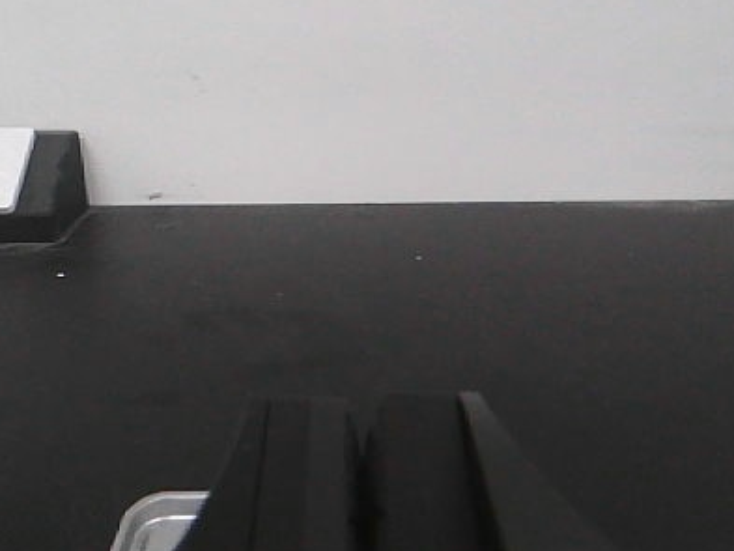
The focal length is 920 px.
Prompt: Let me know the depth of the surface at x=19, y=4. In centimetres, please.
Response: 74.3

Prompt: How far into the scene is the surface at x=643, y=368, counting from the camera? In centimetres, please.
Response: 54.0

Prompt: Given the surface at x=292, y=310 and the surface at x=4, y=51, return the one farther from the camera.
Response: surface at x=4, y=51

